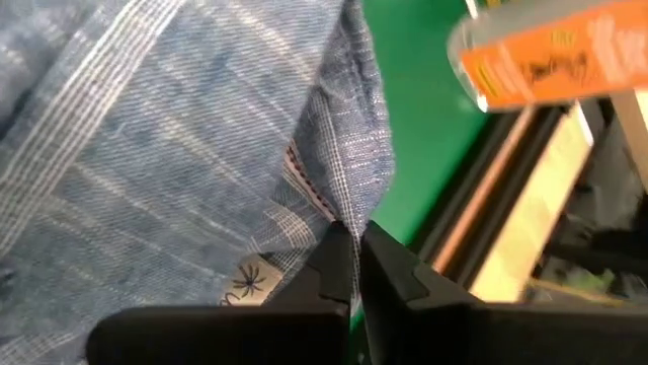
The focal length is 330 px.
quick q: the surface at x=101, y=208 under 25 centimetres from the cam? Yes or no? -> yes
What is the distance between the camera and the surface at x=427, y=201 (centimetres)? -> That's 27.7 centimetres.
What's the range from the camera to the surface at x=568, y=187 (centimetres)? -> Maybe 38.7 centimetres.
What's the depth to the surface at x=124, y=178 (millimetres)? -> 107 millimetres from the camera.
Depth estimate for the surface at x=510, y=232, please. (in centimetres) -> Its depth is about 32.9 centimetres.
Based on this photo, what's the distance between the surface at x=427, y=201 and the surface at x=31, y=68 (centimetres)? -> Approximately 25.6 centimetres.
